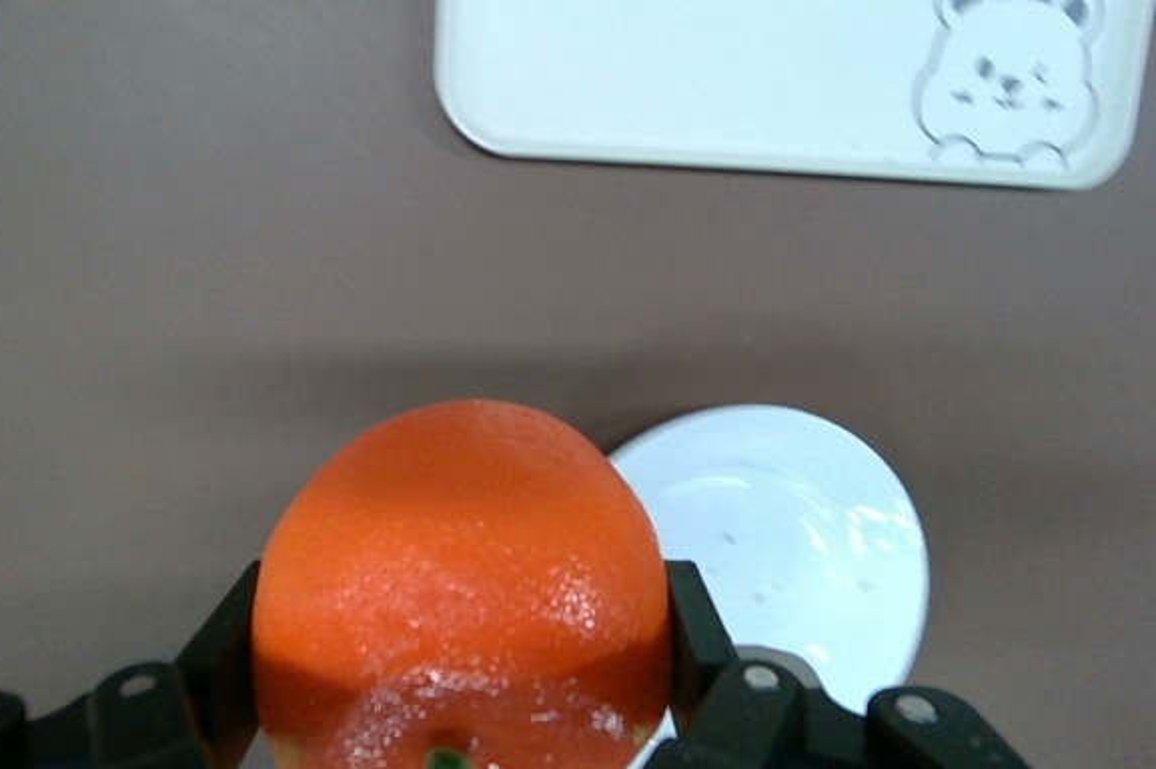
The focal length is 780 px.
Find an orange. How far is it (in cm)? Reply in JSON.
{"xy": [459, 609], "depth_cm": 10.7}
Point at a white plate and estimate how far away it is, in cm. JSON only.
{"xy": [798, 523], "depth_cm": 41.4}
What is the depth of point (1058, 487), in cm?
46.3
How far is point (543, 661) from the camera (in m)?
0.108
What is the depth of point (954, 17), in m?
0.396
